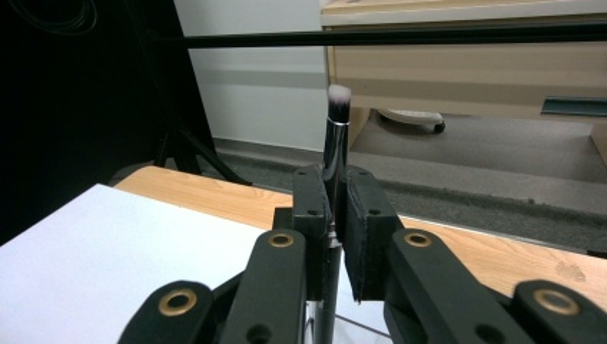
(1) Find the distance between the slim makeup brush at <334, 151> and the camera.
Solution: ~93 millimetres
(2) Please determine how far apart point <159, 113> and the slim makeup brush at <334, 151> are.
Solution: ~1569 millimetres
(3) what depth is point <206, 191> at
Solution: ~533 millimetres
